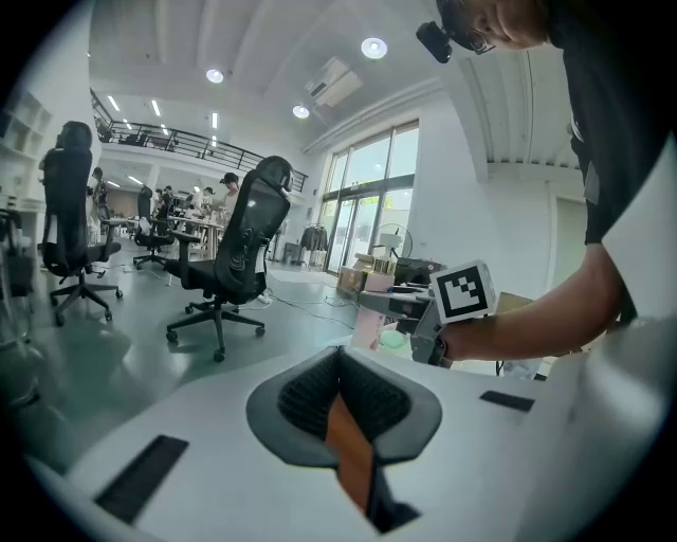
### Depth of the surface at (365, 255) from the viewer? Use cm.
approximately 342 centimeters

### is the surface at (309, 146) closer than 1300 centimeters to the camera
yes

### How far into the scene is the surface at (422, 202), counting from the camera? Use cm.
approximately 278 centimeters

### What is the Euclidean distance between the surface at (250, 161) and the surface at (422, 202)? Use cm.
approximately 579 centimeters

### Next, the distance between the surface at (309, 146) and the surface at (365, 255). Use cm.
approximately 547 centimeters

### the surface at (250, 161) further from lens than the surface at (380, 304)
yes

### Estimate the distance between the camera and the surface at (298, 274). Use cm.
approximately 411 centimeters

